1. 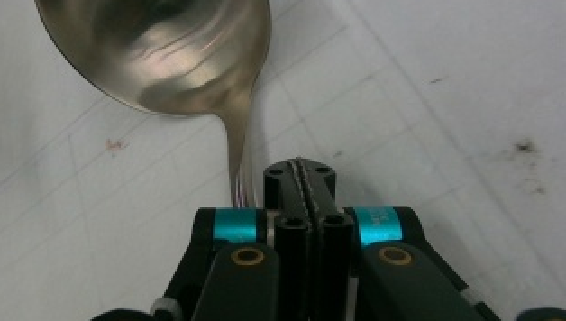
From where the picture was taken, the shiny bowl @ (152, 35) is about 0.13 metres away.
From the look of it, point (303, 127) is 0.12 metres from the camera.
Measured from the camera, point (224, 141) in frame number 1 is 0.13 metres away.
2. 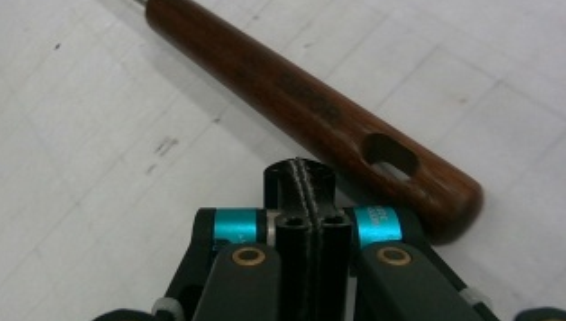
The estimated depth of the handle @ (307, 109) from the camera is 0.11 metres.
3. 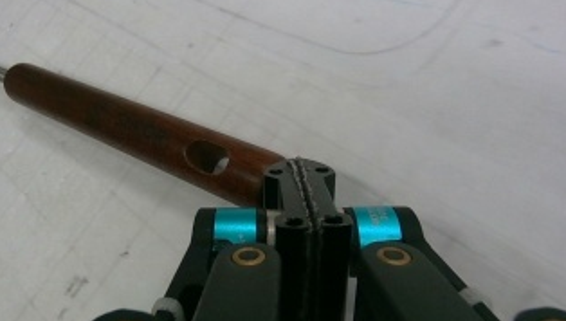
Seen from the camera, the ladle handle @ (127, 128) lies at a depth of 0.13 metres.
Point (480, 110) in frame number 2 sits 0.11 metres from the camera.
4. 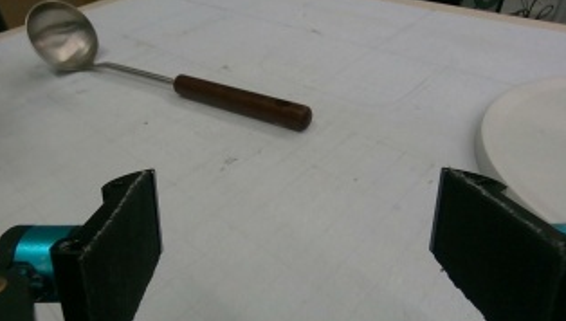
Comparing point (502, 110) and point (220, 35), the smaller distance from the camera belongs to point (502, 110).
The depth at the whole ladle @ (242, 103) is 0.30 metres.
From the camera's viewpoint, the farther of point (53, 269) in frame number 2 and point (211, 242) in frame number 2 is point (53, 269) in frame number 2.
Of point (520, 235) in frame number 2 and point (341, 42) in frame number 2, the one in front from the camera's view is point (520, 235) in frame number 2.
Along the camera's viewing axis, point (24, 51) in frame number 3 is 0.18 metres out.
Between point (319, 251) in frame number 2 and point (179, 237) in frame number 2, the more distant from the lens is point (179, 237) in frame number 2.
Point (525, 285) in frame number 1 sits 0.09 metres from the camera.
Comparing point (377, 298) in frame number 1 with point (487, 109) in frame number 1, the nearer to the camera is point (377, 298) in frame number 1.
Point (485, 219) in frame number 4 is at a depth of 0.08 metres.
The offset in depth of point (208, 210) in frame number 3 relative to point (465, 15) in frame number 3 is -0.03 metres.
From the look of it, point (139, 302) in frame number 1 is 0.13 metres from the camera.
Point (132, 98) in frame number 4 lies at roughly 0.34 metres from the camera.
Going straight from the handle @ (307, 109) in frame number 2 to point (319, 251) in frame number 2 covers 0.05 metres.
